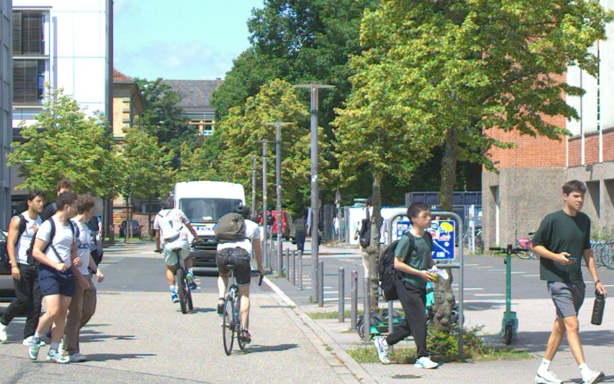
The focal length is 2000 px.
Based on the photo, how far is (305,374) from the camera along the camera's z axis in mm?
20242

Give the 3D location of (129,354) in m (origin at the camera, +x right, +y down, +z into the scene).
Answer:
(-2.00, 1.82, 22.55)

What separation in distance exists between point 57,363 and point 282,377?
8.19 feet

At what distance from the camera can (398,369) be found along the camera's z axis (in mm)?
20547

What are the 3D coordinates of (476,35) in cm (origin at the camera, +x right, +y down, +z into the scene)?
(176, -161, 2093)

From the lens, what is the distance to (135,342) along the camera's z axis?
24.5 meters

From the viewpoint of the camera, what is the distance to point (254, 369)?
813 inches

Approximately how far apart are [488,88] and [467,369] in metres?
3.07

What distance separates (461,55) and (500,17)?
3.32 feet

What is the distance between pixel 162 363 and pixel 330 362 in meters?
1.87

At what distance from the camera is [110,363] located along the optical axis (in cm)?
2091

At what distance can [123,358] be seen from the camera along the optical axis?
2187 cm

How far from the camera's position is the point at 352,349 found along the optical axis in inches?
937

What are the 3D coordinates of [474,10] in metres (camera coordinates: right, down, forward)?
(1.82, -1.95, 21.88)

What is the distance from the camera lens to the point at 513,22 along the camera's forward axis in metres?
21.9

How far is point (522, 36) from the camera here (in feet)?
75.5
